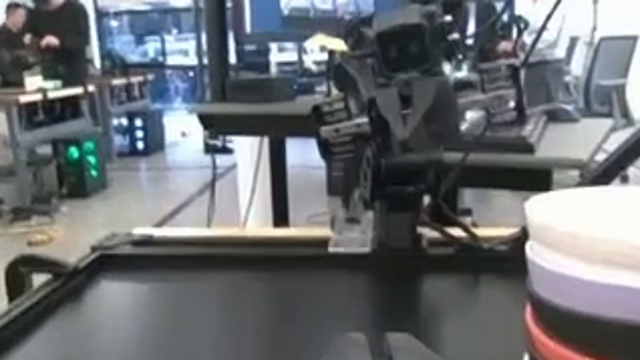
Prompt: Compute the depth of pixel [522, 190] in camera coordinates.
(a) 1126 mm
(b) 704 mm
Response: (a) 1126 mm

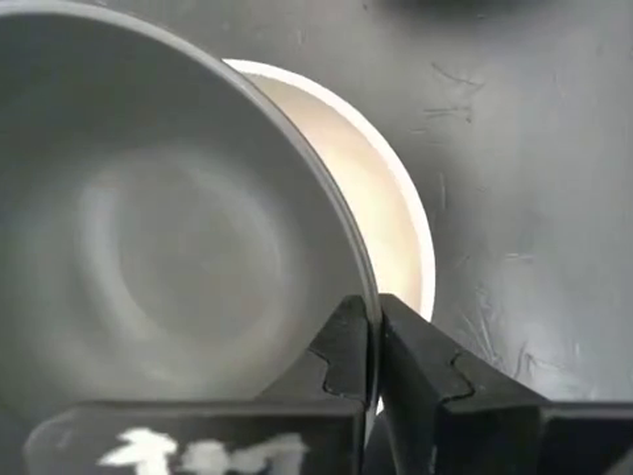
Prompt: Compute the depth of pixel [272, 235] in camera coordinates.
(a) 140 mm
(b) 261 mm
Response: (a) 140 mm

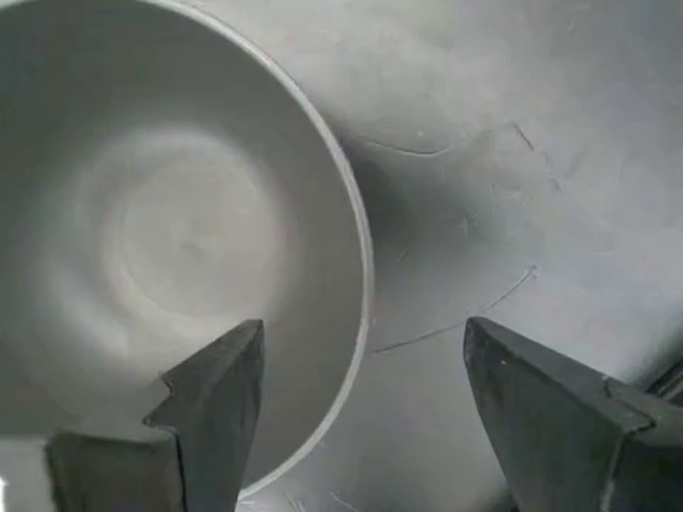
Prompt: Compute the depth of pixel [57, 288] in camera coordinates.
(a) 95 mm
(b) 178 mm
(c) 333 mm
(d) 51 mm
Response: (b) 178 mm

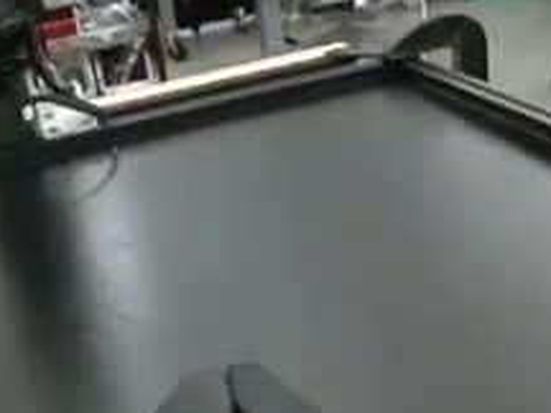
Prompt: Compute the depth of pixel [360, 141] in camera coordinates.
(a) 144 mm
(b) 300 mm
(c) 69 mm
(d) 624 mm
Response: (d) 624 mm

